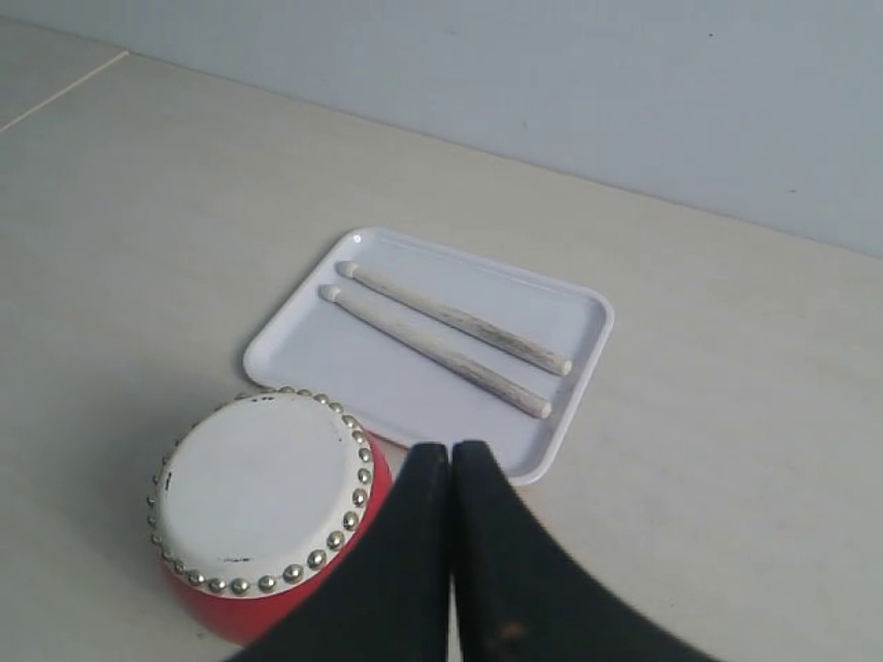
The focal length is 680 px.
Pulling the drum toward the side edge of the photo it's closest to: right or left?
left

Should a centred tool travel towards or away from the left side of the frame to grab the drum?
towards

